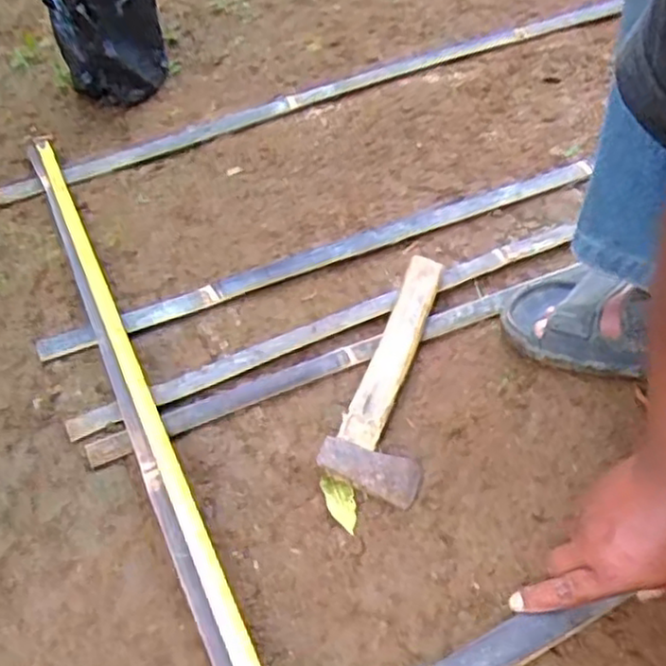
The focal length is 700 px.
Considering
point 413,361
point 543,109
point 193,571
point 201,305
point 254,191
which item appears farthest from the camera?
point 543,109

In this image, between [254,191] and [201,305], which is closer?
[201,305]

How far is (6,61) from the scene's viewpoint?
1.20m

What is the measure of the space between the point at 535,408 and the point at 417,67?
2.113 feet

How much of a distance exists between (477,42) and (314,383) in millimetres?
732

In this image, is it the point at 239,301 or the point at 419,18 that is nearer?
the point at 239,301

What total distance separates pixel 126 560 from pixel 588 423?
0.43 meters

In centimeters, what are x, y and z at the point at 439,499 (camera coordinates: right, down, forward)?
(9.3, 14.5, 60.9)

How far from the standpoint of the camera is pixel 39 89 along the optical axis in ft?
3.74

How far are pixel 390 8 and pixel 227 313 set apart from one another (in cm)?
75.9

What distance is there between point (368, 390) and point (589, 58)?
760 mm

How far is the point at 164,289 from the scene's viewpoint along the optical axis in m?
0.80

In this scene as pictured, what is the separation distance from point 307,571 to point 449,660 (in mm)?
131

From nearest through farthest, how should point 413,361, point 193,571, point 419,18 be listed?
1. point 193,571
2. point 413,361
3. point 419,18

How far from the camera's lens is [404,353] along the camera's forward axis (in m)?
0.69

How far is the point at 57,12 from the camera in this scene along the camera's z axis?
3.175 feet

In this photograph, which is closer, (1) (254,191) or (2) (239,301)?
(2) (239,301)

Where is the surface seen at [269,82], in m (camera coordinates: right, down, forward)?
(-0.101, -0.393, 1.116)

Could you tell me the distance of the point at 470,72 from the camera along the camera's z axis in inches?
42.84

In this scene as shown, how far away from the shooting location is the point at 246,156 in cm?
96.6

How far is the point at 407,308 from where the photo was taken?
28.10 inches

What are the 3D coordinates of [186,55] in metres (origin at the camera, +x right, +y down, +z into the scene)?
(-0.243, -0.460, 1.178)

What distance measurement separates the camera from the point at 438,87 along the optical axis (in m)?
1.07
